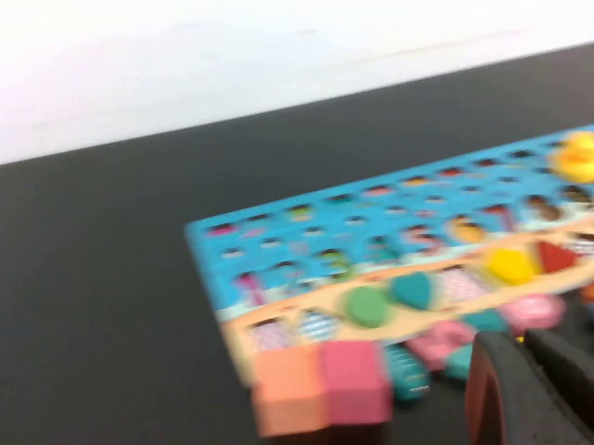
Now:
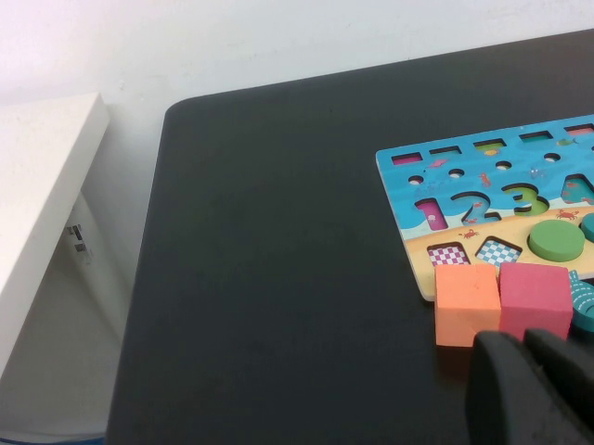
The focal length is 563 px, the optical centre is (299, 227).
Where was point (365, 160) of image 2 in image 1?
[179, 234]
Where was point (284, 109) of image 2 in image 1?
[87, 180]
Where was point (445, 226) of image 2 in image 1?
[265, 301]
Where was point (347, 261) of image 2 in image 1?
[166, 354]
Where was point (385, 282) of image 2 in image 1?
[208, 373]
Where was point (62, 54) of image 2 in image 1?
out of view
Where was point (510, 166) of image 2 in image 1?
[320, 231]
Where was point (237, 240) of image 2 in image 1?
[35, 345]
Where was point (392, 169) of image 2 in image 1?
[208, 242]
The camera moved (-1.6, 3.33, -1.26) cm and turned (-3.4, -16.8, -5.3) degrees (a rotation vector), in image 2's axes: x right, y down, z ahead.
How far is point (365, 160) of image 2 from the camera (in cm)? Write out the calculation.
Same point in image 1: (179, 234)
Lens distortion: small
Corrected for the turn = (179, 234) rotated by (3.4, 16.8, 5.3) degrees = (347, 197)
Shift in y = 197 - 160 = 37 px
Pixels from centre = 197 - 227 = -30 px
Depth = (focal length × move down - pixels from centre × move ahead) / shift = (563 × 3.33 - (-30) × (-1.26)) / 37 = (1874.79 - 37.8) / 37 = 1836.99 / 37 = 49.6 cm
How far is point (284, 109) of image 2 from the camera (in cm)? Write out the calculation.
Same point in image 1: (87, 180)
Lens distortion: small
Corrected for the turn = (87, 180) rotated by (3.4, 16.8, 5.3) degrees = (267, 139)
Shift in y = 139 - 109 = 30 px
Pixels from centre = 139 - 227 = -88 px
Depth = (focal length × move down - pixels from centre × move ahead) / shift = (563 × 3.33 - (-88) × (-1.26)) / 30 = (1874.79 - 110.88) / 30 = 1763.91 / 30 = 58.8 cm
